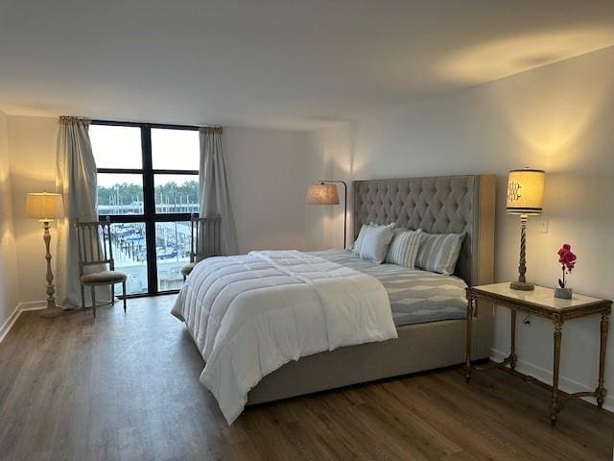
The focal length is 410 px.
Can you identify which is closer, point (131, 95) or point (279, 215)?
point (131, 95)

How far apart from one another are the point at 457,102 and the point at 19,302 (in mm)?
5472

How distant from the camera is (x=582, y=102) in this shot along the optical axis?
2.86 m

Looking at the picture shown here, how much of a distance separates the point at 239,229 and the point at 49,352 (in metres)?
3.00

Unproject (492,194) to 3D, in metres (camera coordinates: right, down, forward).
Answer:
(1.57, -0.30, 3.50)

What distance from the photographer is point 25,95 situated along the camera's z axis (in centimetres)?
393

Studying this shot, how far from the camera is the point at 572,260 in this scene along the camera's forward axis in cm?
269

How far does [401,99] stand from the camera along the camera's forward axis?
423 cm

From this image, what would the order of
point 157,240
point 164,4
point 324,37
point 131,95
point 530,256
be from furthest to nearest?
point 157,240
point 131,95
point 530,256
point 324,37
point 164,4

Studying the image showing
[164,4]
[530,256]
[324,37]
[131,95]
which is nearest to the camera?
[164,4]

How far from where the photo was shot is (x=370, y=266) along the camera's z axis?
3.97 metres

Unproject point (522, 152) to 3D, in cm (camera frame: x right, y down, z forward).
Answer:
(172, -63, 331)

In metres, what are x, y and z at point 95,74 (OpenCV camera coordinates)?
(-1.68, -1.24, 3.29)

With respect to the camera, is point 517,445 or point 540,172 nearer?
point 517,445

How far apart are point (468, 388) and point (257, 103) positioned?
131 inches

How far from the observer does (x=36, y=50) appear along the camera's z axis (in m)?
2.72

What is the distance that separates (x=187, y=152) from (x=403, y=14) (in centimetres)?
432

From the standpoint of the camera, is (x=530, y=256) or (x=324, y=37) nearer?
(x=324, y=37)

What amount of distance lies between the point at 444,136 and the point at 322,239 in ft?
8.74

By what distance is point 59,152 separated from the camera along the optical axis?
5.09 meters

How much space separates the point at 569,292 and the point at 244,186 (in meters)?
4.50

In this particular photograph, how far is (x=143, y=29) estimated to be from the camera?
2.40 metres

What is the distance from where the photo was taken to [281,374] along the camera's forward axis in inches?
111
